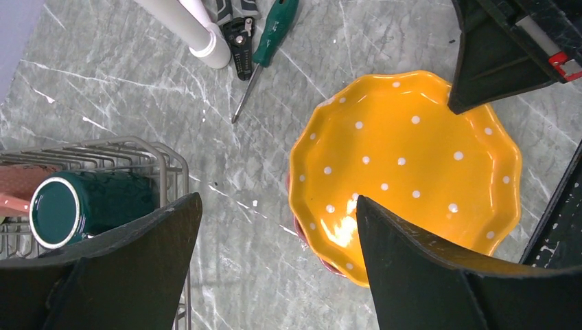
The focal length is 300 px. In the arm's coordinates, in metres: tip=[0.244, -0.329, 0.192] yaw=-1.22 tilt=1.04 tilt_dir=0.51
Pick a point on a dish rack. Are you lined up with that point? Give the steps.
Dish rack: at (118, 154)
Spot straight below the gripper: (322, 204)
Offset right in the image: about -0.274 m
Offset up in the image: about 0.062 m
Image right, in the arm's axes = (cos(yaw), sin(yaw)) = (cos(-1.22), sin(-1.22)) = (0.344, -0.939)
Image up, in the arm's axes = (-sin(yaw), cos(yaw)) = (0.939, 0.344)
Move = offset right * image right + offset up * image up = -0.274 * (0.344, -0.939) + 0.062 * (0.939, 0.344) = (-0.036, 0.279) m
New position = tip + move = (0.244, -0.329) + (-0.036, 0.279) = (0.208, -0.050) m
Length of the move = sqrt((-0.036)^2 + 0.279^2) = 0.281 m
Lined up (within 0.02 m)? 0.281 >= 0.02, so no
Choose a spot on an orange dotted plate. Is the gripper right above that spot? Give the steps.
Orange dotted plate: at (386, 148)
Spot straight below the gripper: (322, 204)
Offset right in the image: about 0.062 m
Offset up in the image: about 0.053 m
Image right, in the arm's axes = (cos(yaw), sin(yaw)) = (cos(-1.22), sin(-1.22)) = (0.344, -0.939)
Image up, in the arm's axes = (-sin(yaw), cos(yaw)) = (0.939, 0.344)
Move = offset right * image right + offset up * image up = 0.062 * (0.344, -0.939) + 0.053 * (0.939, 0.344) = (0.071, -0.040) m
New position = tip + move = (0.244, -0.329) + (0.071, -0.040) = (0.315, -0.369) m
Length of the move = sqrt(0.071^2 + (-0.040)^2) = 0.081 m
Lined up (within 0.02 m)? 0.081 >= 0.02, so no
